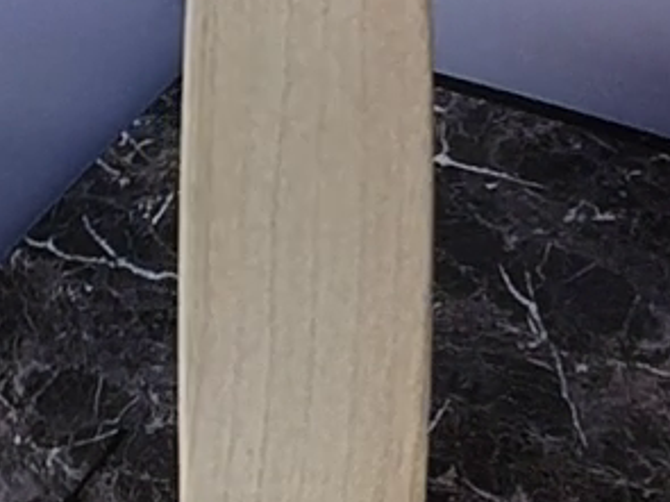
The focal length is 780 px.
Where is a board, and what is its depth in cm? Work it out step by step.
Pixel: (305, 262)
Edge pixels: (182, 162), (430, 162)
Size in pixels = 430 - 182 = 248 px
True size ≈ 2.4 cm
Depth = focal length * true size / size in pixels = 780 * 2.4 / 248 = 7.5 cm
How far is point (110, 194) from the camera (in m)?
0.798
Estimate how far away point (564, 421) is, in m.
0.506
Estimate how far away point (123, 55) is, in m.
0.898
